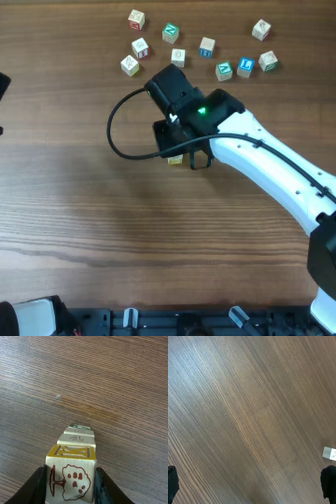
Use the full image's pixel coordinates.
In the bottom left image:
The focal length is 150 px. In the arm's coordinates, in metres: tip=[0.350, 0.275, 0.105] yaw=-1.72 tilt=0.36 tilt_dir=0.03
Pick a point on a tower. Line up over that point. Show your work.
Tower: pixel (76, 440)
Where the gripper would land: (70, 474)
Offset right in the image ≈ 0.002 m
Offset up in the image ≈ 0.014 m
Image right, in the arm's axes = (cos(yaw), sin(yaw)) = (cos(-1.72), sin(-1.72)) = (-0.149, -0.989)
Image up, in the arm's axes = (-sin(yaw), cos(yaw)) = (0.989, -0.149)
Move = offset right × image right + offset up × image up = 0.002 × (-0.149, -0.989) + 0.014 × (0.989, -0.149) = (0.014, -0.004) m
New position = tip + move = (0.350, 0.275) + (0.014, -0.004) = (0.364, 0.271) m
Length of the move = √(0.014² + (-0.004)²) = 0.015 m
Lined up before moving (within 0.02 m)? 0.015 < 0.02, so yes
